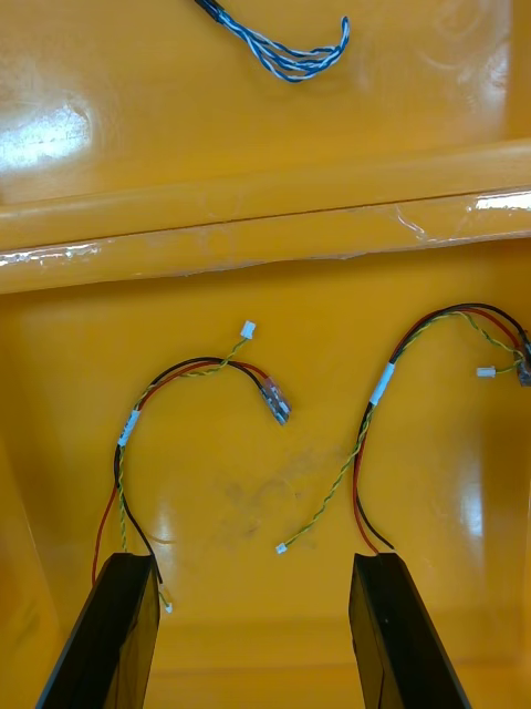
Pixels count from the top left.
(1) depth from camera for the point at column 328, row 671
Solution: 285 millimeters or so.
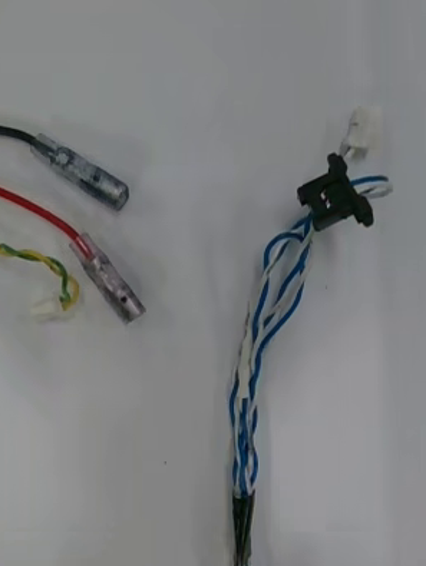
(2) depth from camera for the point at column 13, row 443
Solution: 143 millimeters or so.
